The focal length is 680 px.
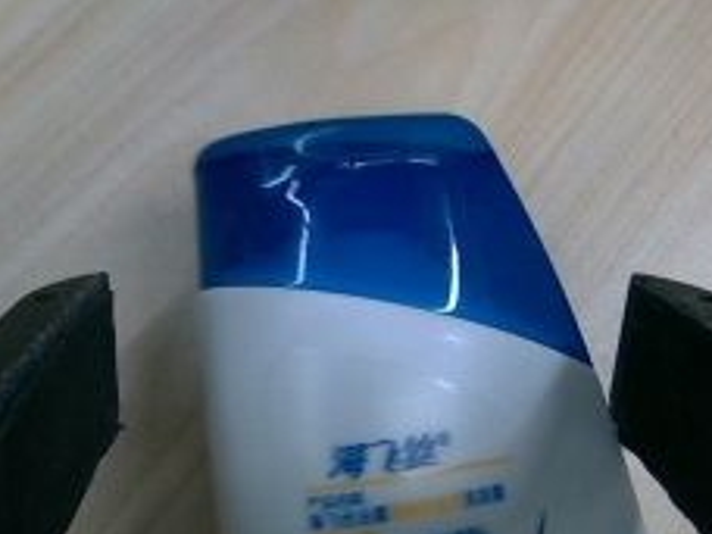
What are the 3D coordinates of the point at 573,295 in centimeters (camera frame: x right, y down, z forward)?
(3.8, 0.5, 12.4)

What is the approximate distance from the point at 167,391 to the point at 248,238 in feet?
0.126

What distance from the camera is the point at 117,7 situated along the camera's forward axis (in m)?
0.121

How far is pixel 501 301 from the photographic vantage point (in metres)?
0.088

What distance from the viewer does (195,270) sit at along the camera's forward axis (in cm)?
11.5

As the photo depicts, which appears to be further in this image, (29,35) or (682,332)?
(29,35)

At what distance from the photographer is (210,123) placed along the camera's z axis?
12.0 centimetres

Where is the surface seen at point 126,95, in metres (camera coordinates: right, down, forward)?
(-0.041, -0.031, 0.118)

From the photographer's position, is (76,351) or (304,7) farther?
(304,7)

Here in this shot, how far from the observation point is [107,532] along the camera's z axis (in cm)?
10.6

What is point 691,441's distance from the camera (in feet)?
0.268

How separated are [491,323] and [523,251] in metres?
0.012

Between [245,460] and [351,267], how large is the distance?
0.027 metres

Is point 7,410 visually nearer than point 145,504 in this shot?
Yes

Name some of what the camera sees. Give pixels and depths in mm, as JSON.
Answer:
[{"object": "blue cap", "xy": [379, 217], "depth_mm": 88}, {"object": "bottle", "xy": [410, 469], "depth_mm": 80}]

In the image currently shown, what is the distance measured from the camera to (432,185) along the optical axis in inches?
3.54

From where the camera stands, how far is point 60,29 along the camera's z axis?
0.119m

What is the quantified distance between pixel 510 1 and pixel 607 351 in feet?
0.224
